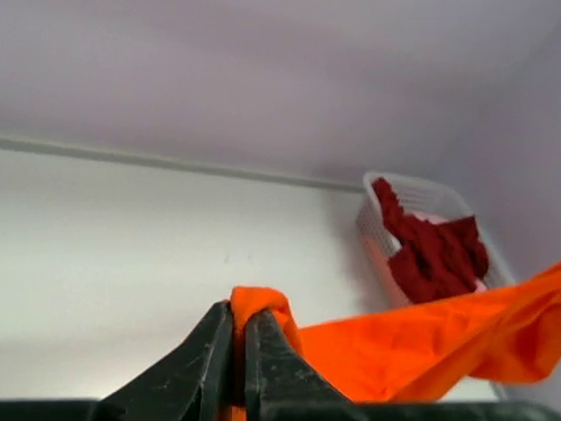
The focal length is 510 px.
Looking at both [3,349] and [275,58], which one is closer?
[3,349]

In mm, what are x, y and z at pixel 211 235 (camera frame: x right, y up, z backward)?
(-113, -42, -839)

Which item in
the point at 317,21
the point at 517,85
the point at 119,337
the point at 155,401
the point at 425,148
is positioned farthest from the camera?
the point at 425,148

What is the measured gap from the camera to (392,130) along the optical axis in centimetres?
104.0

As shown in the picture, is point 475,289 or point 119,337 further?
point 475,289

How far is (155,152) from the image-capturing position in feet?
3.01

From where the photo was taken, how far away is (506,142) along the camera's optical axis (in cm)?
100.8

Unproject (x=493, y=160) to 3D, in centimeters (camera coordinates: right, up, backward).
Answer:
(41.8, 9.6, -103.2)

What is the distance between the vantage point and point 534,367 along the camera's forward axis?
1.280 ft

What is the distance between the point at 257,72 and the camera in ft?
2.79

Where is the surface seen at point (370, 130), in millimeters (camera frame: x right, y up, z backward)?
(174, 154, -1023)

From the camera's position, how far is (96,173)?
2.695ft

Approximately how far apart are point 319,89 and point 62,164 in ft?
1.46

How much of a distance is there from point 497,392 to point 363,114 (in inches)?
21.97

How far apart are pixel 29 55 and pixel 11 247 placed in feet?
0.89

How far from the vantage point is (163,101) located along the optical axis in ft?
2.76

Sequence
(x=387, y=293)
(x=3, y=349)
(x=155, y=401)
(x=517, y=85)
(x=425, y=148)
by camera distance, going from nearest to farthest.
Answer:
(x=155, y=401), (x=3, y=349), (x=387, y=293), (x=517, y=85), (x=425, y=148)

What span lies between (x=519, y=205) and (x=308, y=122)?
0.42m

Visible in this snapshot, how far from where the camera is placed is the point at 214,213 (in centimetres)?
87.7

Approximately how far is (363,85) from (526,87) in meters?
0.31

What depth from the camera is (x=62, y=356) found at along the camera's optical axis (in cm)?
59.7

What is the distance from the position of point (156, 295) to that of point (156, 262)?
0.190 ft

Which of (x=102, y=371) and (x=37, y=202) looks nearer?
(x=102, y=371)
